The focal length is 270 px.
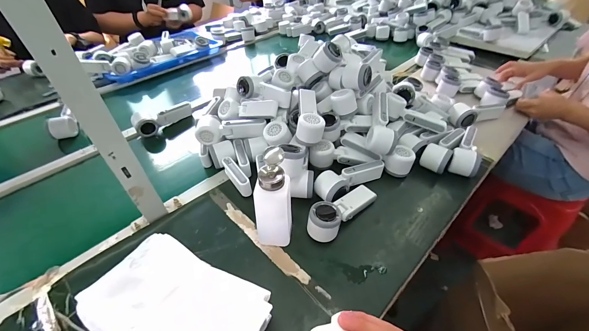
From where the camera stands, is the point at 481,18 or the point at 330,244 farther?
the point at 481,18

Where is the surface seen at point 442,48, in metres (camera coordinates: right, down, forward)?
(0.564, -0.443, 1.040)

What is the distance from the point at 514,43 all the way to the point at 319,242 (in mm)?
1340

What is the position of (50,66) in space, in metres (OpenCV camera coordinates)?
(-0.284, -0.115, 0.318)

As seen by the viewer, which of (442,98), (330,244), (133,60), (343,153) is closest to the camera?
(330,244)

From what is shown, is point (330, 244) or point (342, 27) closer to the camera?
point (330, 244)

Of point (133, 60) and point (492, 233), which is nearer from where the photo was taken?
point (133, 60)

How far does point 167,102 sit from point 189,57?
0.21 meters

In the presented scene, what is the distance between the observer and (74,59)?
1.106ft

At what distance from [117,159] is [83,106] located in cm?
9.5

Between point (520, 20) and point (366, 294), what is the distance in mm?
1354

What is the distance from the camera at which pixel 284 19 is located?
139.2 centimetres

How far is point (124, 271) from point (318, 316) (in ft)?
0.98

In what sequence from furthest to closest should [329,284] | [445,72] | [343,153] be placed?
[445,72], [343,153], [329,284]

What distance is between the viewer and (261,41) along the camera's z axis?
4.356 ft

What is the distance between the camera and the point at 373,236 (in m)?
0.51

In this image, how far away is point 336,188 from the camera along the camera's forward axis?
540 millimetres

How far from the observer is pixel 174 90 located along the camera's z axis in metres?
1.13

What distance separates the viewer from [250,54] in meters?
1.33

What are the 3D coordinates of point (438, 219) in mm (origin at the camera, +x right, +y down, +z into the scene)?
(287, 107, 542)

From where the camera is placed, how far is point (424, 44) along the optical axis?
1.10m

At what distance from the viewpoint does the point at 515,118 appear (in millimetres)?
779

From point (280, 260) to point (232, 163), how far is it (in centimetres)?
24.1
